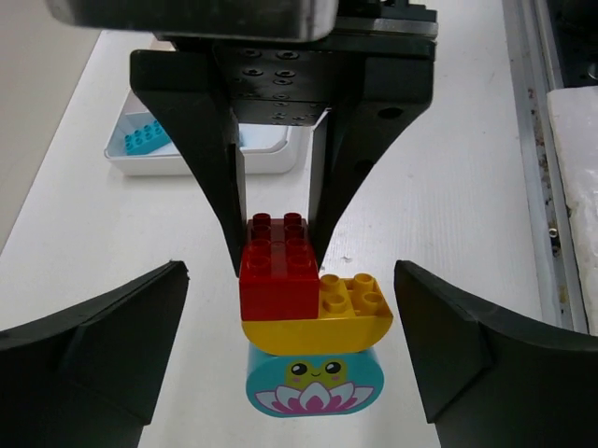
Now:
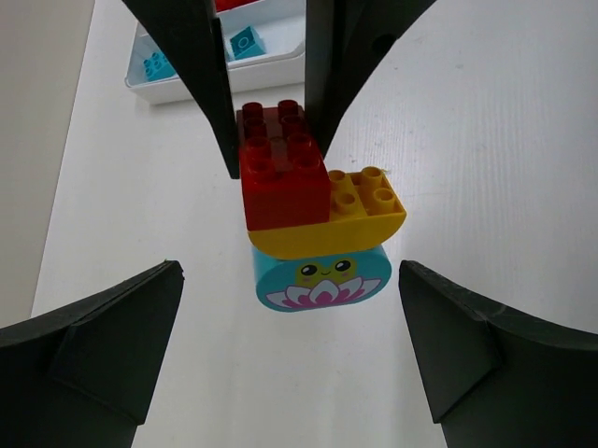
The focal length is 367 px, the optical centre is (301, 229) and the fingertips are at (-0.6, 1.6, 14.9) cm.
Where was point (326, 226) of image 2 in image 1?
[315, 322]
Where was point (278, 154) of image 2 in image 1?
[278, 255]
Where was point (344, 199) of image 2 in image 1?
[334, 299]
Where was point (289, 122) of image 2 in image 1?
[290, 229]
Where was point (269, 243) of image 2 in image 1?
[261, 335]
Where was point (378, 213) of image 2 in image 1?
[367, 314]
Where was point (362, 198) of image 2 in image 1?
[353, 300]
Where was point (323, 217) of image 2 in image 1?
[313, 314]
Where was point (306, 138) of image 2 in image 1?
[303, 243]
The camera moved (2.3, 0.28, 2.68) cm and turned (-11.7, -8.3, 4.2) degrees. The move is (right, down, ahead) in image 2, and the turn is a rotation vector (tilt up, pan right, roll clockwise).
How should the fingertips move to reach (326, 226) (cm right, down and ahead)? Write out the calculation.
Match in image 1: (315, 322)
Lens distortion: small
With the camera's turn undone = (315, 322) rotated by (11.7, 8.3, -4.2) degrees = (372, 243)
Disparity in x = 372 - 326 = 46 px
Pixels from centre = 372 - 301 = 71 px
Depth = (focal length · move right - pixels from centre · move ahead) / disparity = (367 · 2.3 - 71 · 2.68) / 46 = (844.1 - 190.28) / 46 = 653.82 / 46 = 14.2 cm
Right of the camera = (x - centre x) · depth / focal length = (326 - 301) · 14.2 / 367 = 1.0 cm
Down from the camera = (y - centre y) · depth / focal length = (226 - 229) · 14.2 / 367 = -0.1 cm
From the fingertips = (right, down, depth) - fingertips = (1.0, -0.1, 14.2) - (-0.6, 1.6, 14.9) = (1.6, -1.7, -0.7) cm
Would the fingertips close on that exact spot? maybe
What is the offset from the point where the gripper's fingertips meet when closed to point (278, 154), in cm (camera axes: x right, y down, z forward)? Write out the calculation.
Match in image 1: (278, 255)
Lens distortion: small
With the camera's turn undone = (278, 255) rotated by (11.7, 8.3, -4.2) degrees = (331, 179)
Disparity in x = 331 - 278 = 53 px
Pixels from centre = 331 - 301 = 30 px
Depth = (focal length · move right - pixels from centre · move ahead) / disparity = (367 · 2.3 - 30 · 2.68) / 53 = (844.1 - 80.4) / 53 = 763.7 / 53 = 14.4 cm
Right of the camera = (x - centre x) · depth / focal length = (278 - 301) · 14.4 / 367 = -0.9 cm
Down from the camera = (y - centre y) · depth / focal length = (154 - 229) · 14.4 / 367 = -2.9 cm
From the fingertips = (right, down, depth) - fingertips = (-0.9, -2.9, 14.4) - (-0.6, 1.6, 14.9) = (-0.3, -4.5, -0.5) cm
Would the fingertips close on that exact spot? no
